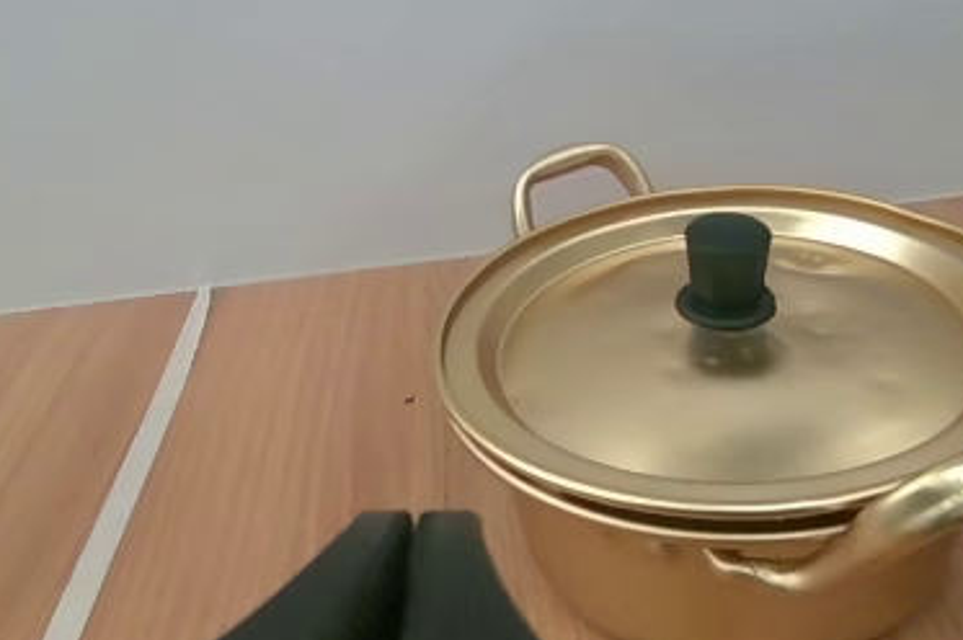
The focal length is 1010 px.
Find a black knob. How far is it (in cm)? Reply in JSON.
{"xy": [726, 295], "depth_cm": 27.4}
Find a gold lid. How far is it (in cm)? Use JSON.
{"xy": [910, 344], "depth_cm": 27.0}
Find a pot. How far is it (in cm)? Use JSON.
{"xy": [750, 398], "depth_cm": 25.5}
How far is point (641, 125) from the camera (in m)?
0.474
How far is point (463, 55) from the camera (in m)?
0.454
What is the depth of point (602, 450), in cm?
24.9
